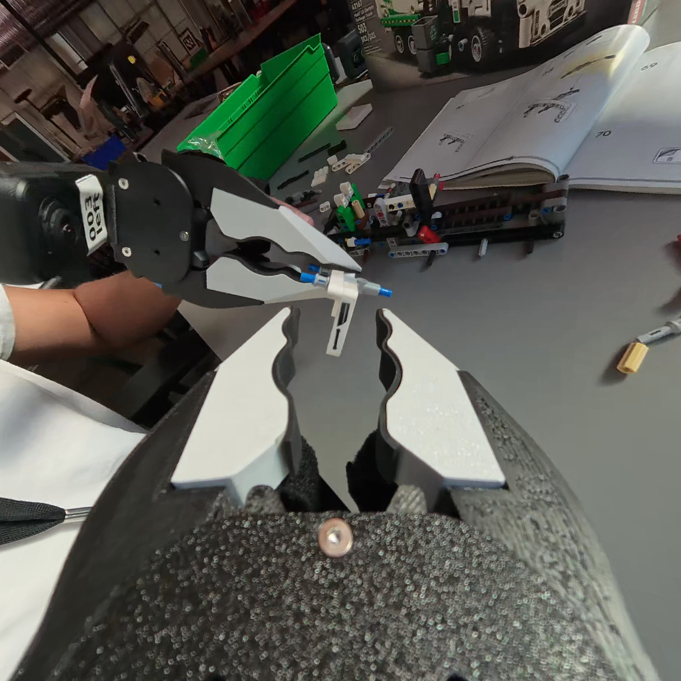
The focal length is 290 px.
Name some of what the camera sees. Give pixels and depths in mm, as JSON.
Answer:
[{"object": "tan connector", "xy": [632, 355], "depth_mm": 150}, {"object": "green bin", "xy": [280, 110], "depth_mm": 504}, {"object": "part-built chassis", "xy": [460, 221], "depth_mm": 239}, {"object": "open instruction booklet", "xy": [534, 121], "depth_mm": 249}, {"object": "white L-shaped beam", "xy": [341, 324], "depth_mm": 157}]

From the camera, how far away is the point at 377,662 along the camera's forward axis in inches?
1.48

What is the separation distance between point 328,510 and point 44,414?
25.2 cm

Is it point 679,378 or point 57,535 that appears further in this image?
point 57,535

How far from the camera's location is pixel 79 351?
35.9cm

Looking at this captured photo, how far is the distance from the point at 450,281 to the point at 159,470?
230mm

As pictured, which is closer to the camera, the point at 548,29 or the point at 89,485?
the point at 89,485

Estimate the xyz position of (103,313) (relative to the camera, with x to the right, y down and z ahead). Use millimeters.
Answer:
(-295, -34, 355)

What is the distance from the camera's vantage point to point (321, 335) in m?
0.272

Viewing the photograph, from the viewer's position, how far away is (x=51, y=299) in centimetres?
33.7

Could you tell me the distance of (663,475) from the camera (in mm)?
129

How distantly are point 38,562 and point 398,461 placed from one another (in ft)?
0.849

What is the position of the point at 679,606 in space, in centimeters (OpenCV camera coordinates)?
(13.0, 10.2, 11.0)

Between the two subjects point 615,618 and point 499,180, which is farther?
point 499,180

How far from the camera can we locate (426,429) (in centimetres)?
7.3

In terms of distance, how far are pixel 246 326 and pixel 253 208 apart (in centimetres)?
18.3

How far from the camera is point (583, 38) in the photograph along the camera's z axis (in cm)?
29.5

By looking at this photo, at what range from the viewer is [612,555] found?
124mm
